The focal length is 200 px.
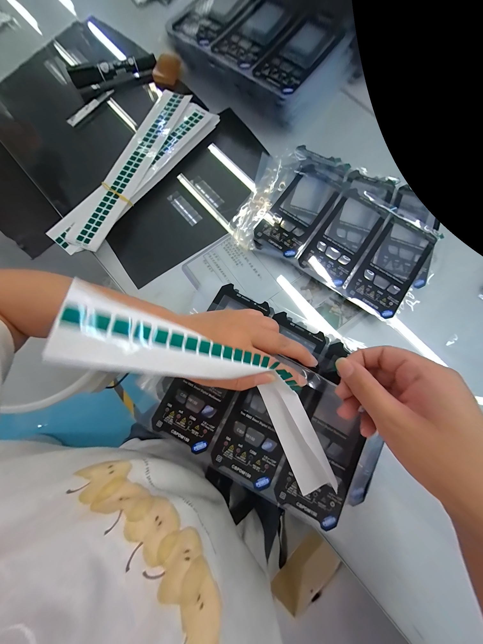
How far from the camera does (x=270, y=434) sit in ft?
0.730

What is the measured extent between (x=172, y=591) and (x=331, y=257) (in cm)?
36.2

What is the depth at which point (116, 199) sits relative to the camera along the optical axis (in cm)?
30.0

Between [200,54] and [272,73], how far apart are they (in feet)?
0.382

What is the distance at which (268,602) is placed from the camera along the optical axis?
212 millimetres

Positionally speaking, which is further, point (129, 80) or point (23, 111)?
point (23, 111)

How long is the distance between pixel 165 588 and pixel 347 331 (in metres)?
0.304

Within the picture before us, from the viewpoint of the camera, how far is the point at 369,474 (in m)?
0.217

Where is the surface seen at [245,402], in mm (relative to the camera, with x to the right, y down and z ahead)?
(5, 92, 231)

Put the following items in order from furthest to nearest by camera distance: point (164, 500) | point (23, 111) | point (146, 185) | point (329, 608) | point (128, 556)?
point (329, 608), point (23, 111), point (146, 185), point (164, 500), point (128, 556)

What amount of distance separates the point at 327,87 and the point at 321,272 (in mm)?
296

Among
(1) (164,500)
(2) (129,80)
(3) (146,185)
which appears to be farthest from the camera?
(2) (129,80)

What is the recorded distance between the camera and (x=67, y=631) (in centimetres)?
11.1

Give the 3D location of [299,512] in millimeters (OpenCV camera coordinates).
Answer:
(59, 194, 207)

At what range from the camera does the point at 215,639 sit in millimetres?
149

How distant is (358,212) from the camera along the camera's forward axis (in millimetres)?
295

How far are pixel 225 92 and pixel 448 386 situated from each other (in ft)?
1.576

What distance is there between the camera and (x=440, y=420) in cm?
13.0

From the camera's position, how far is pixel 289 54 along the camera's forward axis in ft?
0.957

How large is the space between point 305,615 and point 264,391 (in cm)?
92.6

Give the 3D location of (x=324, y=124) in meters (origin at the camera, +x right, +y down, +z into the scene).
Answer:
(0.147, -0.349, 0.358)

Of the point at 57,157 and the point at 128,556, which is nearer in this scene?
the point at 128,556
